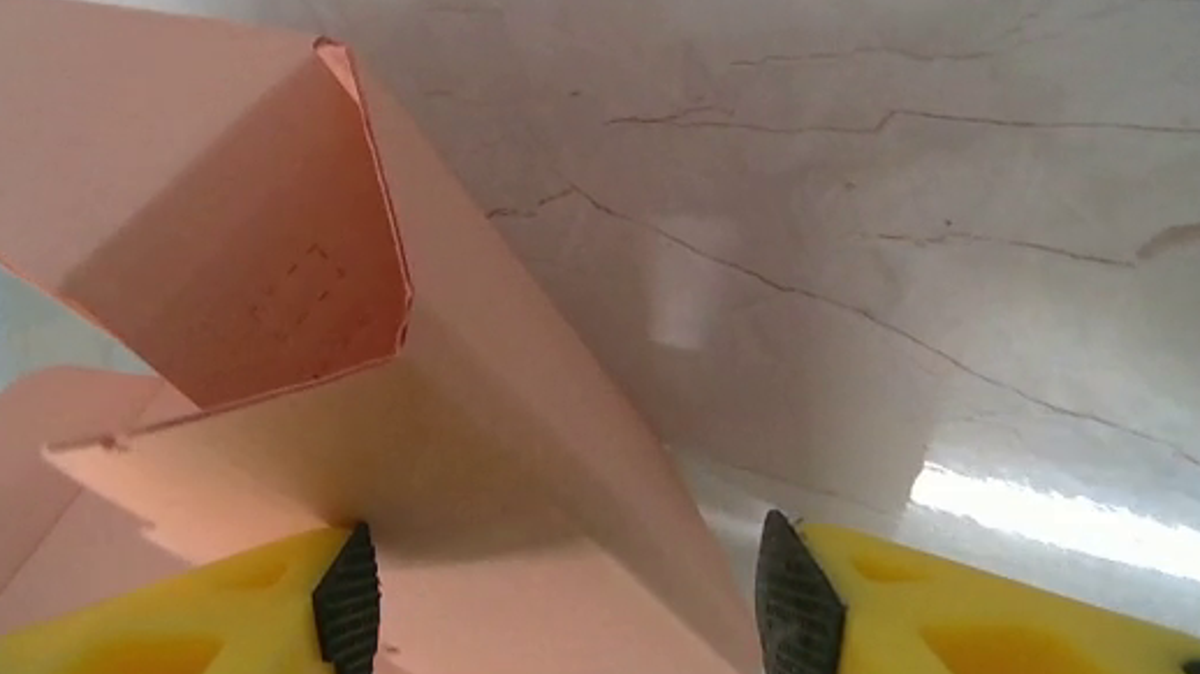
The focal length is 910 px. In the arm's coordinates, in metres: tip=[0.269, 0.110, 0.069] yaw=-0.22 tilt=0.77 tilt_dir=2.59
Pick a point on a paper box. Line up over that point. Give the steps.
Paper box: pixel (209, 186)
Where the gripper would land: (843, 390)
Offset right in the picture ≈ -0.029 m
Offset up in the picture ≈ 0.040 m
Picture right, in the arm's axes = (cos(yaw), sin(yaw)) = (cos(-0.22), sin(-0.22)) = (0.976, -0.218)
Picture up, in the arm's axes = (-sin(yaw), cos(yaw)) = (0.218, 0.976)
Move = offset right * picture right + offset up * picture up = -0.029 * (0.976, -0.218) + 0.040 * (0.218, 0.976) = (-0.020, 0.045) m
New position = tip + move = (0.269, 0.110) + (-0.020, 0.045) = (0.249, 0.155) m
Distance to move = sqrt((-0.020)^2 + 0.045^2) = 0.049 m
Already lined up (within 0.02 m)? 0.049 >= 0.02, so no
